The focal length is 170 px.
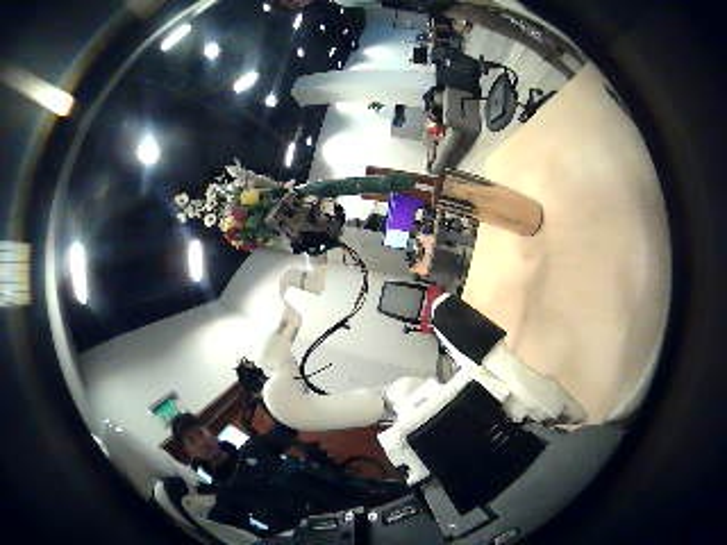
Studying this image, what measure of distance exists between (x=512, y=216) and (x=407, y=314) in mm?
1795

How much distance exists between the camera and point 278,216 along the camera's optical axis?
317 mm

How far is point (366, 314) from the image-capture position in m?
2.471

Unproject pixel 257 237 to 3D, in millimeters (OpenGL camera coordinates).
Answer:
(-254, 80, -405)

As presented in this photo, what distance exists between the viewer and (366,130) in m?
3.810

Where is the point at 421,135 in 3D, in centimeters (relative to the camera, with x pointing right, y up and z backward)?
(158.7, 330.4, -346.8)

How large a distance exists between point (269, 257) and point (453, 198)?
3212 mm

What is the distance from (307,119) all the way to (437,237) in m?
4.555

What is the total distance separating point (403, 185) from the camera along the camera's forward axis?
0.317m

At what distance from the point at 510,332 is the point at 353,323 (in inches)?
84.53

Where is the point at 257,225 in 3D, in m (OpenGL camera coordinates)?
(-0.239, 0.103, -0.378)

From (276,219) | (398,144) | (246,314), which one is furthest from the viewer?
(398,144)

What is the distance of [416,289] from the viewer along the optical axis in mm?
1957

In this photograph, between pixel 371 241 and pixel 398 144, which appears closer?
pixel 371 241

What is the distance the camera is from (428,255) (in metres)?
1.444

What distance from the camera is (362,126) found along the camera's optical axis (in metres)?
3.807

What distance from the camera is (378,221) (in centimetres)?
322.5

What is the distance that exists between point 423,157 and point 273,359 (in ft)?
15.913

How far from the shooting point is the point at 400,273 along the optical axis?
2.750 meters

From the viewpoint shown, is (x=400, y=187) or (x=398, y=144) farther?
(x=398, y=144)

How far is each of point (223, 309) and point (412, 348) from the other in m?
2.749

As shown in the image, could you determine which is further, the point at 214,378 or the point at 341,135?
the point at 341,135

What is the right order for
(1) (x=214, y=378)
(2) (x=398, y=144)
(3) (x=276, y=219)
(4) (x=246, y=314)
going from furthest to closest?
1. (2) (x=398, y=144)
2. (4) (x=246, y=314)
3. (1) (x=214, y=378)
4. (3) (x=276, y=219)
